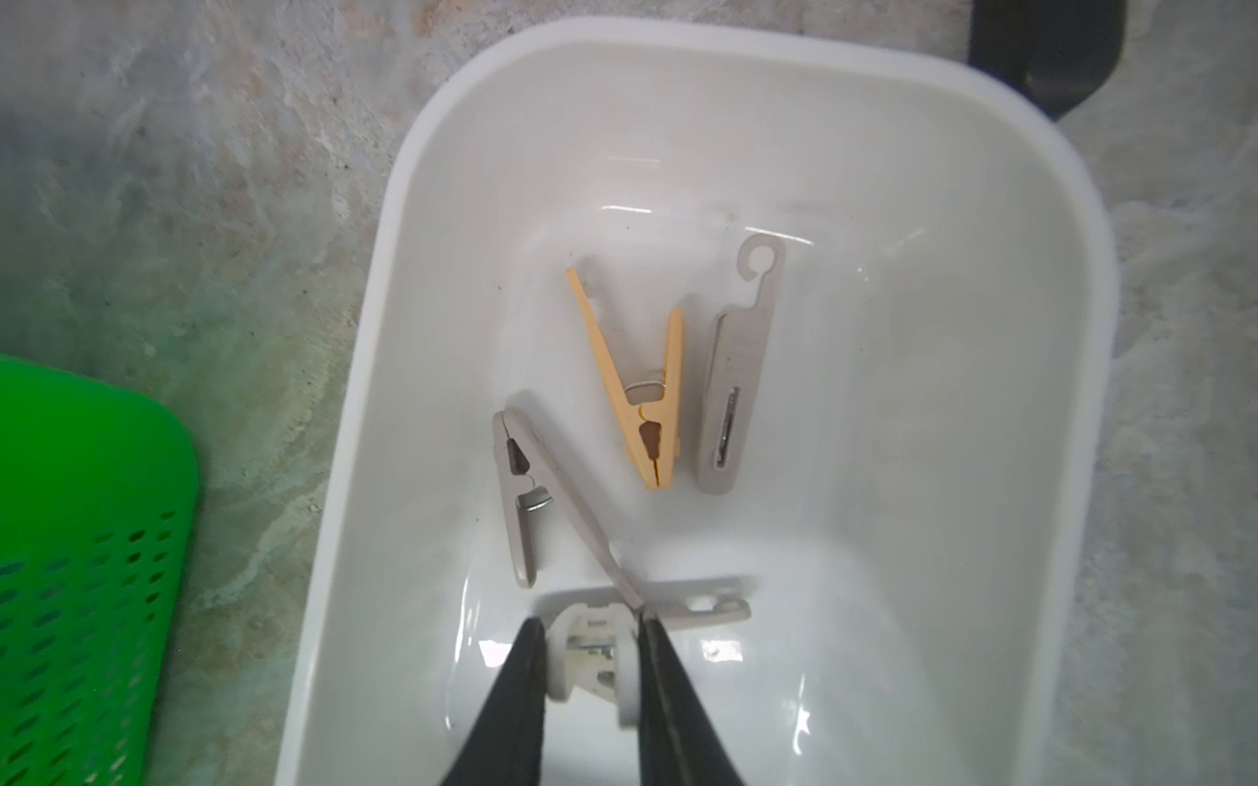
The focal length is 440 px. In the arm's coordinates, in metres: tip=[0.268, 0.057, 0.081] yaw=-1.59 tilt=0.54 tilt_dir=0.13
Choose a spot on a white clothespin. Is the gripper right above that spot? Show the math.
White clothespin: pixel (627, 673)
Where the gripper would land: (620, 560)
Error right in the image ≈ 0.005 m
Error up in the image ≈ -0.002 m
Image right, in the arm's axes = (cos(yaw), sin(yaw)) = (cos(-1.59), sin(-1.59)) = (-0.019, -1.000)
Image up, in the arm's axes = (-sin(yaw), cos(yaw)) = (1.000, -0.019)
Move = error right × image right + error up × image up = 0.005 × (-0.019, -1.000) + (-0.002) × (1.000, -0.019) = (-0.002, -0.005) m
Goal = tip + move = (0.268, 0.057) + (-0.002, -0.005) = (0.266, 0.052) m
Distance to move = √((-0.002)² + (-0.005)²) = 0.005 m
Lined up (within 0.02 m)? 0.005 < 0.02, so yes
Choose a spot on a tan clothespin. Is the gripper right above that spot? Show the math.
Tan clothespin: pixel (667, 409)
Where the gripper would land: (620, 560)
Error right in the image ≈ 0.016 m
Error up in the image ≈ 0.049 m
Image right, in the arm's axes = (cos(yaw), sin(yaw)) = (cos(-1.59), sin(-1.59)) = (-0.019, -1.000)
Image up, in the arm's axes = (-sin(yaw), cos(yaw)) = (1.000, -0.019)
Move = error right × image right + error up × image up = 0.016 × (-0.019, -1.000) + 0.049 × (1.000, -0.019) = (0.049, -0.017) m
Goal = tip + move = (0.268, 0.057) + (0.049, -0.017) = (0.317, 0.040) m
Distance to move = √(0.049² + (-0.017)²) = 0.052 m
Lined up (within 0.02 m)? 0.052 ≥ 0.02, so no
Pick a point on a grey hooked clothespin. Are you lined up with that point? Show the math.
Grey hooked clothespin: pixel (736, 368)
Where the gripper would land: (620, 560)
Error right in the image ≈ 0.038 m
Error up in the image ≈ 0.061 m
Image right, in the arm's axes = (cos(yaw), sin(yaw)) = (cos(-1.59), sin(-1.59)) = (-0.019, -1.000)
Image up, in the arm's axes = (-sin(yaw), cos(yaw)) = (1.000, -0.019)
Move = error right × image right + error up × image up = 0.038 × (-0.019, -1.000) + 0.061 × (1.000, -0.019) = (0.060, -0.039) m
Goal = tip + move = (0.268, 0.057) + (0.060, -0.039) = (0.328, 0.018) m
Distance to move = √(0.060² + (-0.039)²) = 0.072 m
Lined up (within 0.02 m)? 0.072 ≥ 0.02, so no
